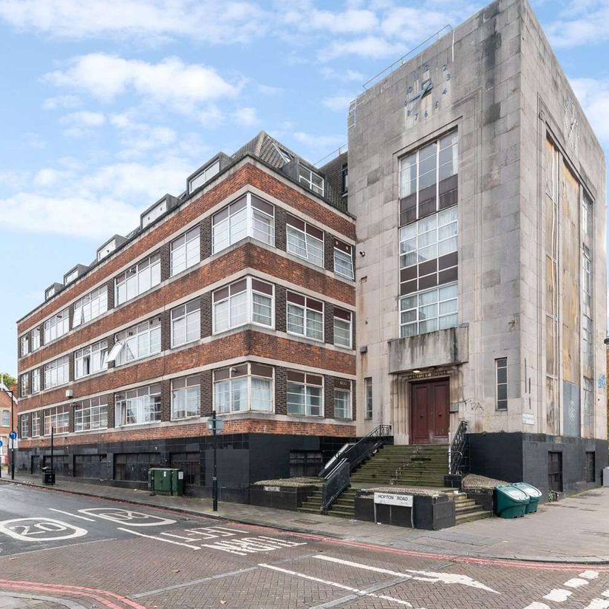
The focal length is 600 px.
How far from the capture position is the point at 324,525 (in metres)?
16.9

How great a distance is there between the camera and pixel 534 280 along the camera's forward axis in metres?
24.0

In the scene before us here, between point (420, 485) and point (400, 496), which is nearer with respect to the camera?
point (400, 496)

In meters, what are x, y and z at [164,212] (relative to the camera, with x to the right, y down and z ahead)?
(-7.15, -4.70, 30.63)

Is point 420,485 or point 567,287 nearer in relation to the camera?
point 420,485

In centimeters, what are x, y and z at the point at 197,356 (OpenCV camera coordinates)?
(-464, 226, 2611)

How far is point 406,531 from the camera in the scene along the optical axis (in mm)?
15817

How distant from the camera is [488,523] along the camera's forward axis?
17.1 meters

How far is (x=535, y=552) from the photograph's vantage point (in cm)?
1317

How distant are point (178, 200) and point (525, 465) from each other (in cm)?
2091

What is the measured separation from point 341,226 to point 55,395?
25.0m

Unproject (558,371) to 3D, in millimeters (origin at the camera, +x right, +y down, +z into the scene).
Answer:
(10945, 2883, 25968)

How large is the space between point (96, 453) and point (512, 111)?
27863 mm

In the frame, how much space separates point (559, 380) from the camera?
1024 inches

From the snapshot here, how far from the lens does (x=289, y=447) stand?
24097mm

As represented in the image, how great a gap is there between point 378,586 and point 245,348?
45.2 feet

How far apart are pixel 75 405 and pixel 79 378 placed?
5.99ft

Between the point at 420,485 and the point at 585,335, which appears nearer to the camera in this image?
the point at 420,485

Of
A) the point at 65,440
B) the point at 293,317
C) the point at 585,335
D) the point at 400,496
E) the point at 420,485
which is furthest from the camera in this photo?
the point at 65,440

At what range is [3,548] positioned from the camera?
14237 mm

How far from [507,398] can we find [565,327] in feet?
23.1

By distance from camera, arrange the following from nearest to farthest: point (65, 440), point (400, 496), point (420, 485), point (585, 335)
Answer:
point (400, 496), point (420, 485), point (585, 335), point (65, 440)

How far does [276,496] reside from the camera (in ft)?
68.4
